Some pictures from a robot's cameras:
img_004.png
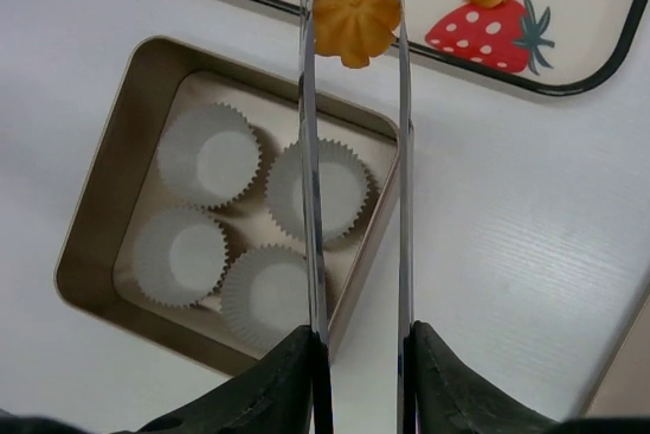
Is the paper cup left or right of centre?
Left.
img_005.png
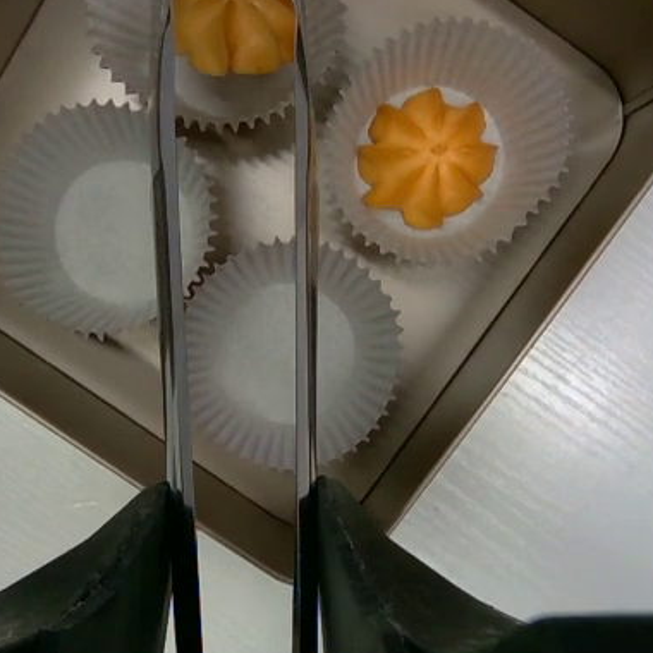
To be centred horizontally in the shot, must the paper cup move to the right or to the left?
Left.
